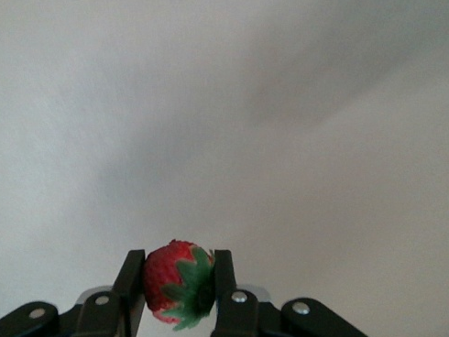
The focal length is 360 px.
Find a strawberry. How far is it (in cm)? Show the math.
Location: (179, 288)
Edges: (178, 241), (178, 329)
Size in the image = 329 - 241 = 88 px
True size ≈ 3.3 cm
Depth = focal length × true size / size in the image = 360 × 3.3 / 88 = 13.5 cm
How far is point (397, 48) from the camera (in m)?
0.217
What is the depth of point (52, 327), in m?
0.107
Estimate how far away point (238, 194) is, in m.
0.276
